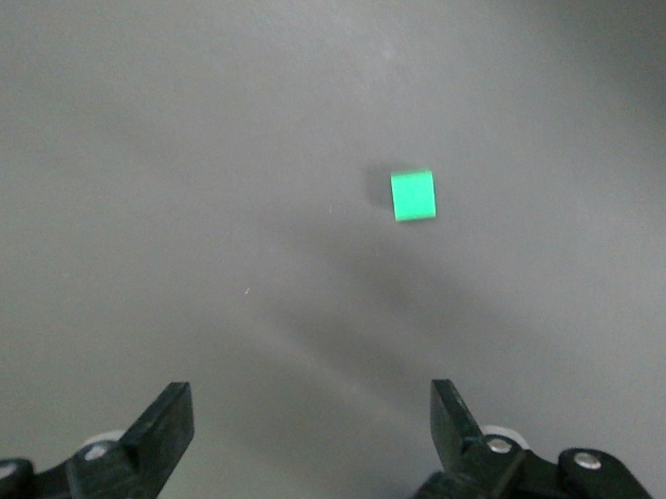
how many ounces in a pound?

16 ounces

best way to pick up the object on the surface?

Center the open fingers over it and close on two opposite flat sides.

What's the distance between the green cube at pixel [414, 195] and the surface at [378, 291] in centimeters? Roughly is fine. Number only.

10

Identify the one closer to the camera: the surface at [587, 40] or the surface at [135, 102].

surface at [587, 40]

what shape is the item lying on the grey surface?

a cube

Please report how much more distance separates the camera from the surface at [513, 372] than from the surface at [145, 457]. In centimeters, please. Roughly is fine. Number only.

30

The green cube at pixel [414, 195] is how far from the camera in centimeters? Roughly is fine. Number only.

37

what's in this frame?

A small green cube sits on a plain grey surface, with two black gripper fingers showing at the bottom edge.

